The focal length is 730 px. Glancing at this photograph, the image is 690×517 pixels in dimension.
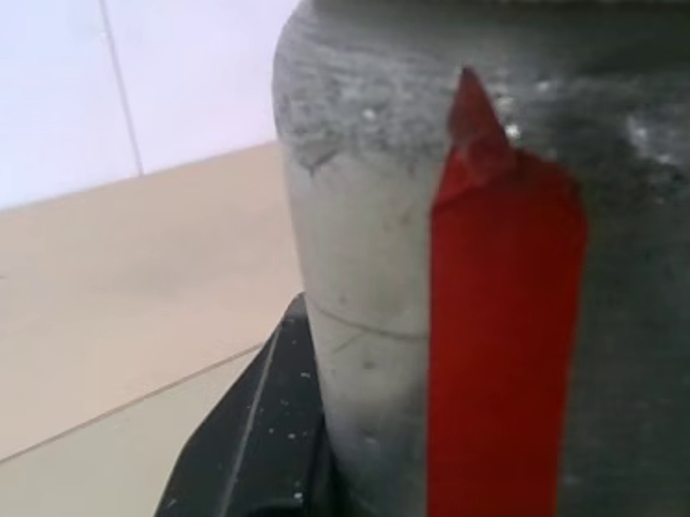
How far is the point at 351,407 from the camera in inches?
2.39

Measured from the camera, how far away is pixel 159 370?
1.078 feet

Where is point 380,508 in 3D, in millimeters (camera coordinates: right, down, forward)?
(3, 21, 62)

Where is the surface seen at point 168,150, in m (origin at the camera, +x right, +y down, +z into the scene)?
(-0.155, -0.097, 0.675)

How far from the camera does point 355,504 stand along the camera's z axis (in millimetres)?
65

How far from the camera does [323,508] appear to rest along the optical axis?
0.06 metres

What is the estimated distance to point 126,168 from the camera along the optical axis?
655 millimetres

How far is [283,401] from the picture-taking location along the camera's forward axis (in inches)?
2.74

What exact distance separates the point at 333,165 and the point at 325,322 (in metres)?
0.01

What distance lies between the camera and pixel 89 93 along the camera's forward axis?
62.5cm

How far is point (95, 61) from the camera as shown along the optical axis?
2.045 ft

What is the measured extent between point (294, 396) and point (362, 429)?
12 mm

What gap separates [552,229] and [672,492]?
0.93 inches

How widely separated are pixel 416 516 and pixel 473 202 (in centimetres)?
2.7

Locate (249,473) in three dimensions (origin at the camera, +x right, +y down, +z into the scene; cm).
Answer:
(-0.8, 1.8, 6.3)

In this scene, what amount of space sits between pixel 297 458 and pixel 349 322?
1.4 centimetres

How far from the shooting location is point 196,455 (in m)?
0.07
